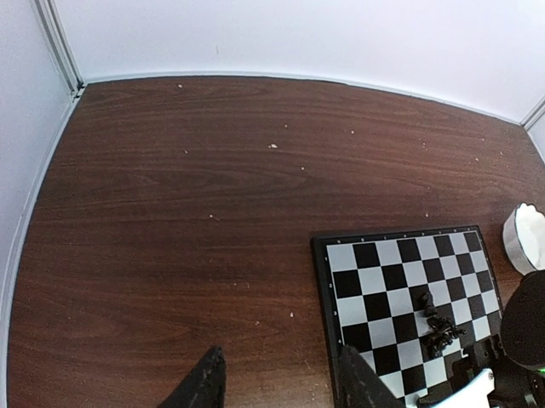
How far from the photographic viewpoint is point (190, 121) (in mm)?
416

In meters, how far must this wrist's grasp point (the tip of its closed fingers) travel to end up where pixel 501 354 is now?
0.22

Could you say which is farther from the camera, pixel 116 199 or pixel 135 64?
pixel 135 64

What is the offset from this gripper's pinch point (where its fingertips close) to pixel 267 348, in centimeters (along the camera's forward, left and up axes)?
(19.0, 1.4, -9.3)

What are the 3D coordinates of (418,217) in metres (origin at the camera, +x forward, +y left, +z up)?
(0.390, -0.204, -0.007)

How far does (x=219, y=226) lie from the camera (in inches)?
13.49

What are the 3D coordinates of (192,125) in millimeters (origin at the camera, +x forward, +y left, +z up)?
(413, 135, 133)

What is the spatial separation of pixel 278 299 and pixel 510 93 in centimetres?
76.7

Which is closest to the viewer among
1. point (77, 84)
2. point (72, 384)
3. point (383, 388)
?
point (383, 388)

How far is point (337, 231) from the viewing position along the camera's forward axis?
1.183 ft

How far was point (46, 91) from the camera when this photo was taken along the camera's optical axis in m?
0.36

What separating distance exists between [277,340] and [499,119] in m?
0.76

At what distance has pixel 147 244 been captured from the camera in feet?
1.04

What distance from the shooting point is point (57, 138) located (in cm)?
37.4

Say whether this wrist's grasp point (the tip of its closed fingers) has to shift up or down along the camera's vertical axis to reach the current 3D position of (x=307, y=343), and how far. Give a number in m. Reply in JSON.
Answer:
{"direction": "down", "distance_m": 0.091}

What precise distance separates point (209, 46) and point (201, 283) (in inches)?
16.22

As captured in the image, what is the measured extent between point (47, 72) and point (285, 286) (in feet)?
1.76

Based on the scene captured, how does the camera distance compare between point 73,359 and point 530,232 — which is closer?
point 73,359

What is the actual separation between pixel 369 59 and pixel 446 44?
0.570ft

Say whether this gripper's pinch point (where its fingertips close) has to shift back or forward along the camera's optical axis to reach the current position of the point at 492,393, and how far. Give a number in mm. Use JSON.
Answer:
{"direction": "forward", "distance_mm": 59}

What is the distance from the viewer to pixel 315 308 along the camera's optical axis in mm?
311

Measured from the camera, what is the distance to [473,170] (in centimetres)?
46.2

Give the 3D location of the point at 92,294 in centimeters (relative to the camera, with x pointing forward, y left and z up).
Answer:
(27.8, 22.0, -9.7)

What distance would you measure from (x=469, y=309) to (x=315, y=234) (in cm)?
23.8

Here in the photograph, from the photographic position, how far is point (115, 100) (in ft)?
1.39

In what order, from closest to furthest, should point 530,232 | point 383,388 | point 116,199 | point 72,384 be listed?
point 383,388, point 72,384, point 116,199, point 530,232
